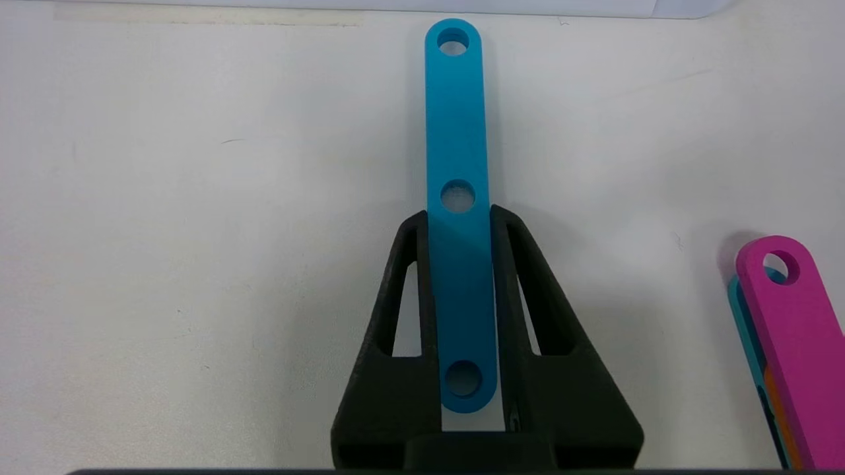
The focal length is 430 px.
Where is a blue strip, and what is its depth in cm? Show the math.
Pixel: (457, 131)
Edge pixels: (428, 217), (489, 214)
Apparent size = √((489 - 428)² + (217 - 214)²) = 61 px
Real size ≈ 1.8 cm
Distance = focal length · real size / apparent size = 430 · 1.8 / 61 = 12.7 cm
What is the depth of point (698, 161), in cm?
14.1
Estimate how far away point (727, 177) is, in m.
0.14
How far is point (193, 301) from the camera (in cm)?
12.9
